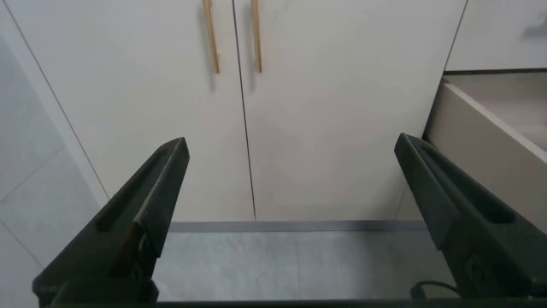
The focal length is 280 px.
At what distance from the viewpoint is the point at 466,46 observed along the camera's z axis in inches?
20.74

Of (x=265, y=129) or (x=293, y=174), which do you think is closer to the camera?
(x=265, y=129)

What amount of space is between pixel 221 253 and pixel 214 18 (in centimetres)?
64.6

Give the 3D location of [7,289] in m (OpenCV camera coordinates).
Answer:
(-0.521, 0.256, 0.540)

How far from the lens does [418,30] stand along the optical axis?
509 millimetres

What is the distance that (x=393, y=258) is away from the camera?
81.7cm

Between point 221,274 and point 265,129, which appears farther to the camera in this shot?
point 221,274

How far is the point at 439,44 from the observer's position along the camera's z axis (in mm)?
523

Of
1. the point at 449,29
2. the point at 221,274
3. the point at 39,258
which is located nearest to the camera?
the point at 449,29

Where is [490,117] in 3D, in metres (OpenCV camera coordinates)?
(0.360, -0.067, 0.468)

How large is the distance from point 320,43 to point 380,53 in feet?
0.390

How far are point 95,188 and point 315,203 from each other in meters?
0.590

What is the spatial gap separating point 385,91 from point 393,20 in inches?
5.35

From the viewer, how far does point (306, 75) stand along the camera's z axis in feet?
1.835

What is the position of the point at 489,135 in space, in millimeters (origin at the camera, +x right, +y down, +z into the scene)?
(357, -37, 467)

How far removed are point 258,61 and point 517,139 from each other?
1.407 ft

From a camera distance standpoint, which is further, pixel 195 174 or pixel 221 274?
pixel 221 274

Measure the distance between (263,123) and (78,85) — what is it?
0.390m

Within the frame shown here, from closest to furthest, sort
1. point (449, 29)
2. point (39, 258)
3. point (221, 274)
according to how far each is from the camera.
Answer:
point (449, 29)
point (39, 258)
point (221, 274)

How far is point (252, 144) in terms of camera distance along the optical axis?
0.658m

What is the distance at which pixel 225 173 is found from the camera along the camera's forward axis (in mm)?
710

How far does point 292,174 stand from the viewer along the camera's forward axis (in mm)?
714

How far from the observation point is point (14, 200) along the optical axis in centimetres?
54.3
